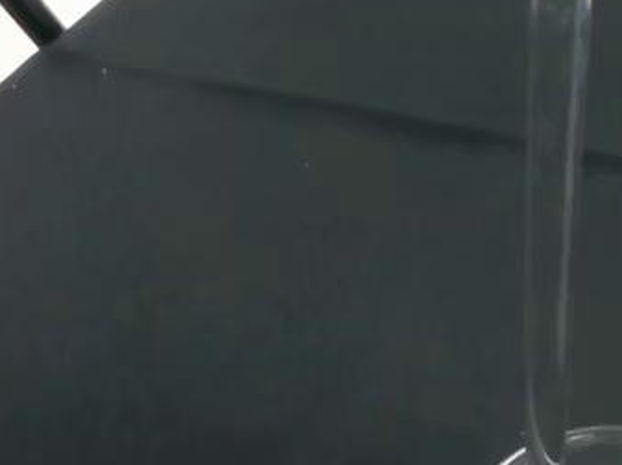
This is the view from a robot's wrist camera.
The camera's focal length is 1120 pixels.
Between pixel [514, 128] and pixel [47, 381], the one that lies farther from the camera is pixel [514, 128].
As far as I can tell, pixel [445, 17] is fifty-eight centimetres from the camera.
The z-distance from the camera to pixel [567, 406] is thirty-seven centimetres.
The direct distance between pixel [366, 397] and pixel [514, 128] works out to seventeen centimetres.
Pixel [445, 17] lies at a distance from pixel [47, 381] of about twenty-nine centimetres.
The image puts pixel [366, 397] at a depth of thirty-nine centimetres.
